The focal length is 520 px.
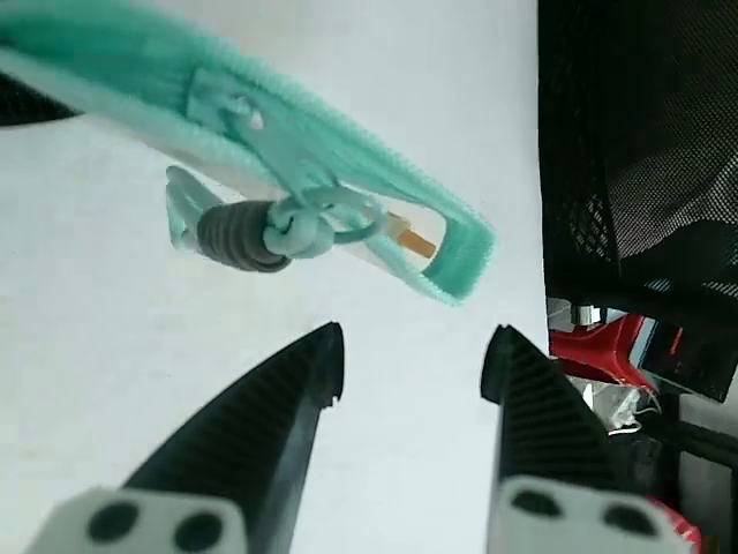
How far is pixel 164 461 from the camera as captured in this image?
0.087 meters

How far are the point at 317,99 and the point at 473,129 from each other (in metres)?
0.142

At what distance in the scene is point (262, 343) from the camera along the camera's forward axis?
0.346 meters

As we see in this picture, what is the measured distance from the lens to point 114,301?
29.2 centimetres

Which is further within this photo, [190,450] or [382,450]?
[382,450]

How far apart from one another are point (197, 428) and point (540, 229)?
43.8 cm

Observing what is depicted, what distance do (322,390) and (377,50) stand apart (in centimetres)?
30.4

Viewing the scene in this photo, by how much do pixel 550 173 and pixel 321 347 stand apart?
44.2 centimetres

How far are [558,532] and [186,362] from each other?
11.19 inches

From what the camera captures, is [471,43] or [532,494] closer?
[532,494]

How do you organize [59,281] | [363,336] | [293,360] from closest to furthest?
1. [293,360]
2. [59,281]
3. [363,336]

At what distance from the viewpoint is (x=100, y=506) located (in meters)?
0.074

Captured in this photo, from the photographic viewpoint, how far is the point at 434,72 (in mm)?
393

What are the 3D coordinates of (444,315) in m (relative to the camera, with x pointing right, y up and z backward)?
(0.053, -0.032, -0.434)

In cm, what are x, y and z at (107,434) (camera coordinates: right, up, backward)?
(-15.6, -8.9, -29.7)

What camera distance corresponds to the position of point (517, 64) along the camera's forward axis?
441 millimetres

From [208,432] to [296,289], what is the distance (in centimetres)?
26.0

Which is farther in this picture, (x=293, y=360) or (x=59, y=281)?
(x=59, y=281)

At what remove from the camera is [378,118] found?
0.371m

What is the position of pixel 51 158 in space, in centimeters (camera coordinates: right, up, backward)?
(-16.8, 6.0, -26.6)

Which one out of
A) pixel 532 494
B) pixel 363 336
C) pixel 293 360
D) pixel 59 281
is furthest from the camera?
pixel 363 336

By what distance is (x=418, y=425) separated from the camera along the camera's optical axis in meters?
0.435

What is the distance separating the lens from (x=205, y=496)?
8.2 cm
